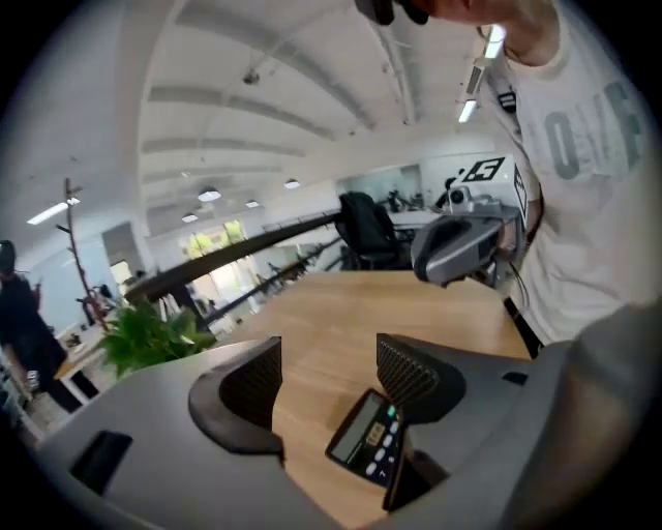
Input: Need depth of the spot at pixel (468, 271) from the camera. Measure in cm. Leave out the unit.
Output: 11
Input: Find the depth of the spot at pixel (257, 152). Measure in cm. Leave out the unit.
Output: 436
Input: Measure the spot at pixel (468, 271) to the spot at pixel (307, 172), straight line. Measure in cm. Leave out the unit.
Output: 743
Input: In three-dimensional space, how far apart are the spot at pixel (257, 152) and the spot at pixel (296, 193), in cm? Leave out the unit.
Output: 274
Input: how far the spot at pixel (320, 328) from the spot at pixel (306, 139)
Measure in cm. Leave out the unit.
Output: 644
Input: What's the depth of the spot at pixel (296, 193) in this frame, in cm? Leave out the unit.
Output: 692
